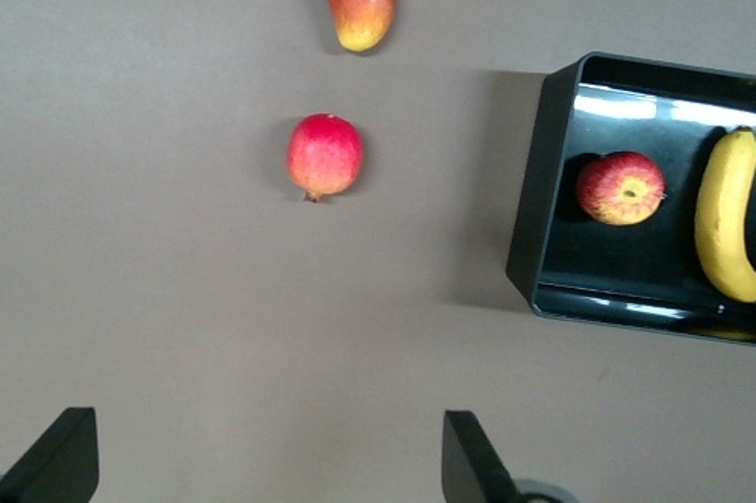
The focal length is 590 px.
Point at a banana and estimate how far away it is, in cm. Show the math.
Position in the image: (731, 170)
Endpoints: (718, 142), (745, 302)
Apparent size = sqrt((745 - 718)^2 + (302 - 142)^2) = 162 px
True size ≈ 17.0 cm
Depth = focal length * true size / apparent size = 590 * 17.0 / 162 = 61.9 cm
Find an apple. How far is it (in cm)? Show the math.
Position in the image: (620, 188)
Endpoints: (620, 152), (620, 224)
Apparent size = 224 - 152 = 72 px
True size ≈ 7.1 cm
Depth = focal length * true size / apparent size = 590 * 7.1 / 72 = 58.2 cm
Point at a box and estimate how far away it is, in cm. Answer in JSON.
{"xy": [579, 268], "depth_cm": 63.9}
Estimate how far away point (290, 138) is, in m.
0.621
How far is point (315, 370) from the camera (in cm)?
66.3
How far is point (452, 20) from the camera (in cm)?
60.1
